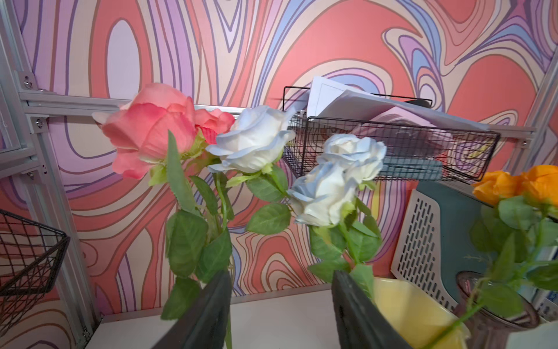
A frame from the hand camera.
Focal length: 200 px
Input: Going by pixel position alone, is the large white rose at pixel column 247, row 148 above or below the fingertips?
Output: Above.
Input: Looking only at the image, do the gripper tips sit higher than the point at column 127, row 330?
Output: Yep.
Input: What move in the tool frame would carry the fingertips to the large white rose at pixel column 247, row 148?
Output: Left by 2.7 centimeters, up by 3.1 centimeters, forward by 9.2 centimeters.
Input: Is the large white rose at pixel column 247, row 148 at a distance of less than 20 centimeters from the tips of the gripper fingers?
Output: Yep.
